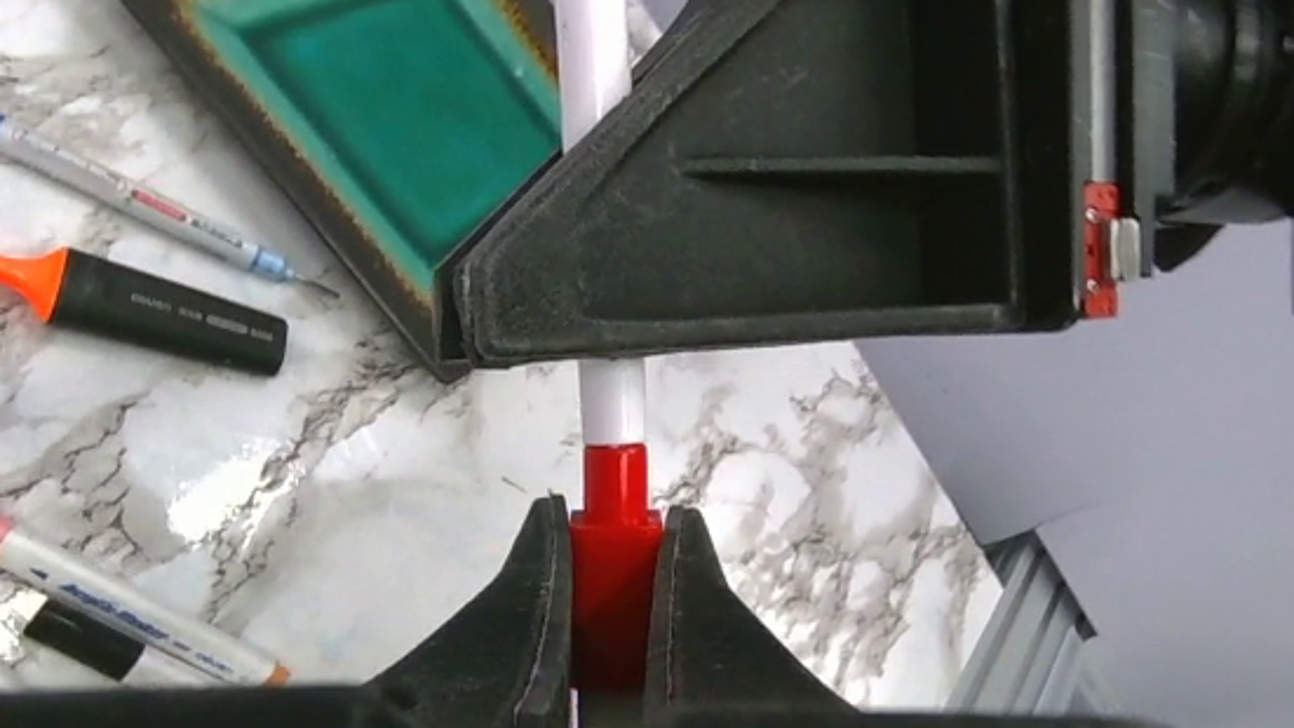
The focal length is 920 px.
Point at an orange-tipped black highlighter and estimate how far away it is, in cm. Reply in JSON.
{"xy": [85, 292], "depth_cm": 29.3}
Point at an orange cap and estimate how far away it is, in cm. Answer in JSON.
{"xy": [34, 280], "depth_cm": 28.7}
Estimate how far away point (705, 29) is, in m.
0.12
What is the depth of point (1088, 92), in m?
0.13
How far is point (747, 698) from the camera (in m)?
0.07
